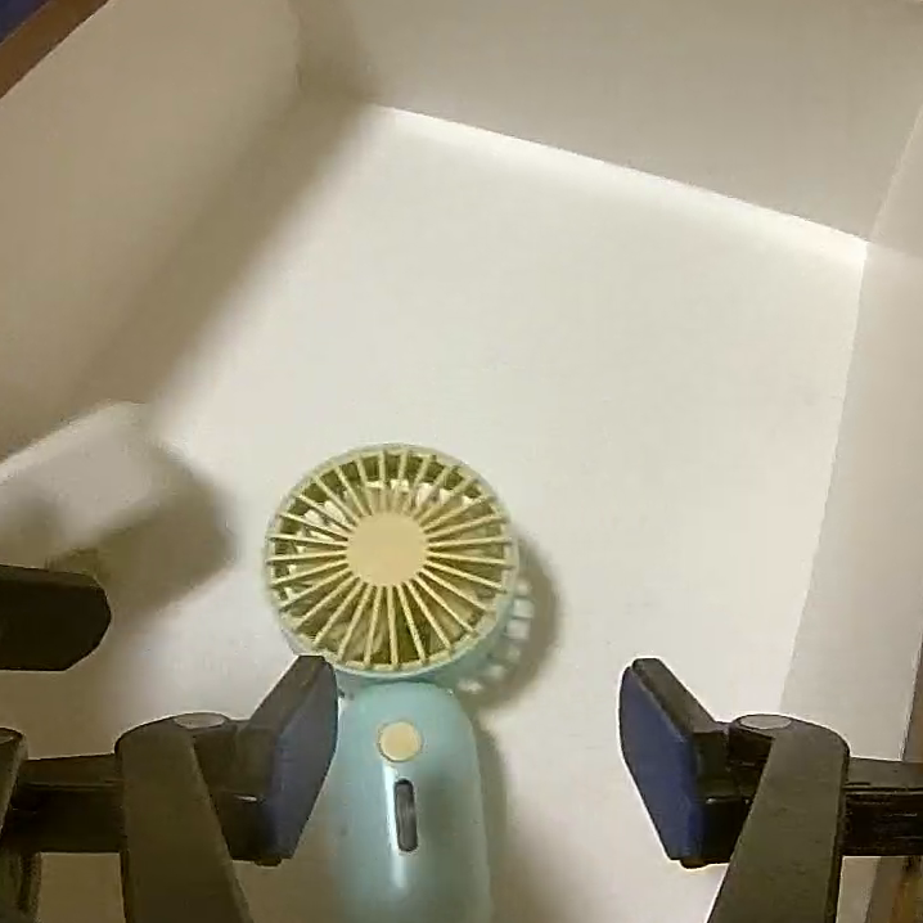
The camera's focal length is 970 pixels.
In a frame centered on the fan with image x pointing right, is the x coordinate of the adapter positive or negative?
negative
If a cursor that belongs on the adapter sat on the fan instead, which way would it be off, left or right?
right
